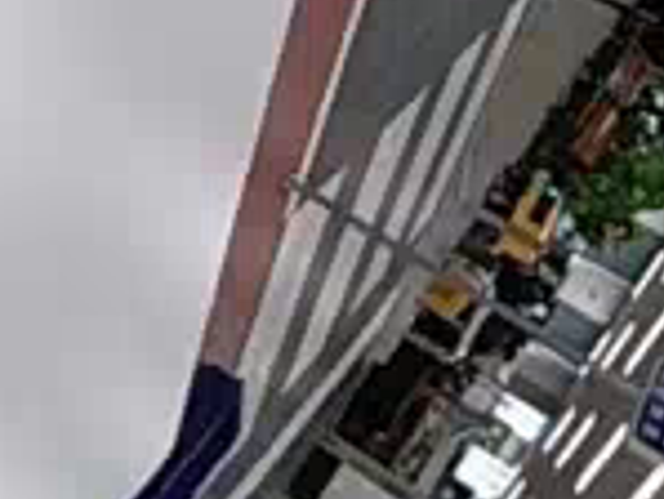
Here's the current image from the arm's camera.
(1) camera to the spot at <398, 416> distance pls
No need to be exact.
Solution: 9.7 meters or so.
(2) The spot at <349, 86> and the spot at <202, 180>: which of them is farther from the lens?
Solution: That would be the spot at <349, 86>.
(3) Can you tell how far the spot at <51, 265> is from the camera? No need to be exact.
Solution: It's about 0.5 meters away.
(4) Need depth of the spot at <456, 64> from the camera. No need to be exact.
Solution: The depth is 5.5 meters.
